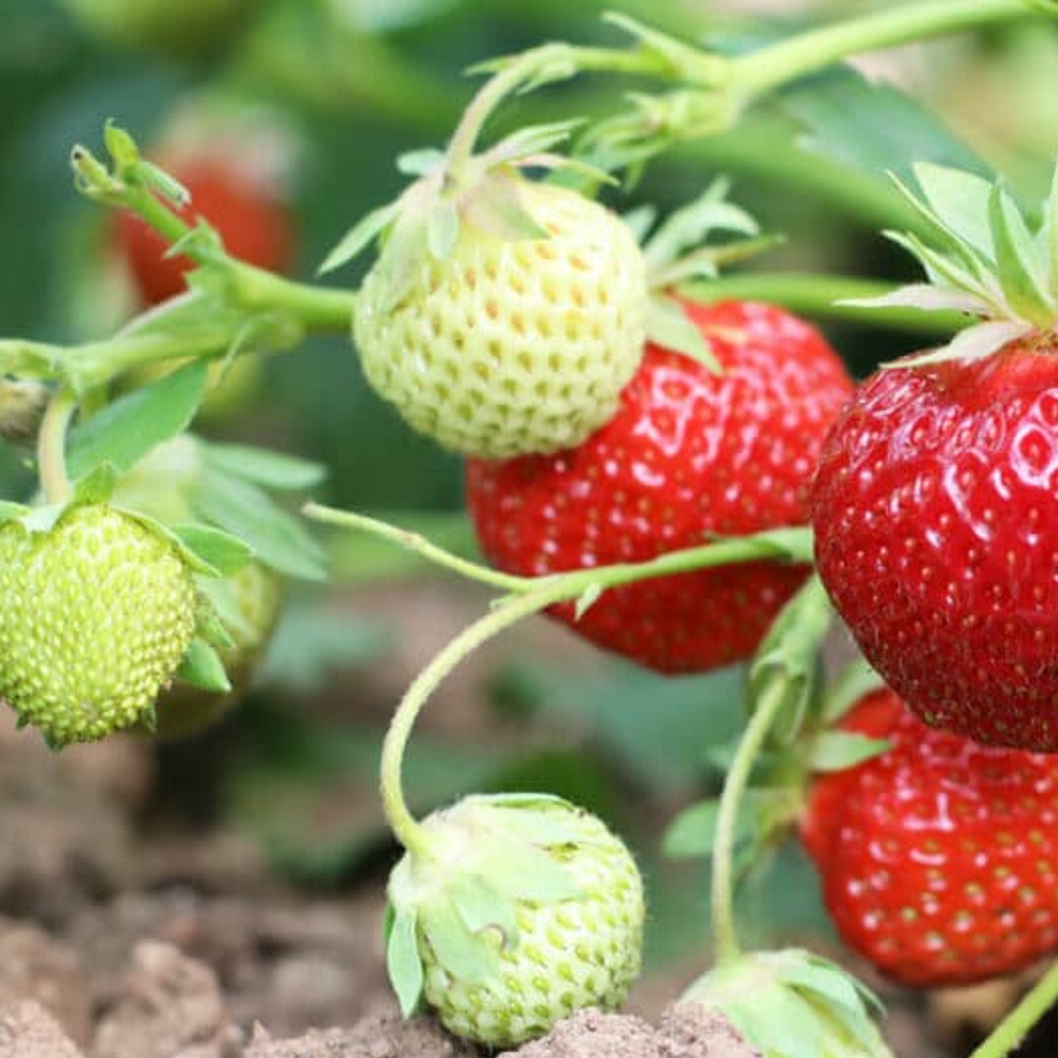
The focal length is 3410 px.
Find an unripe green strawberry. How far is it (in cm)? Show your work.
Location: (506, 322)
Edge pixels: (363, 373), (648, 272)
Span in the image = √((648 − 363)² + (373 − 272)²) = 302 px
Actual span ≈ 2.2 cm
Distance from the camera = focal length × actual span / span in the image = 3410 × 2.2 / 302 = 24.8 cm
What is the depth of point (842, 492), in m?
0.233
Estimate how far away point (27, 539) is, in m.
0.234
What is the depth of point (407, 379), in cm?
24.5
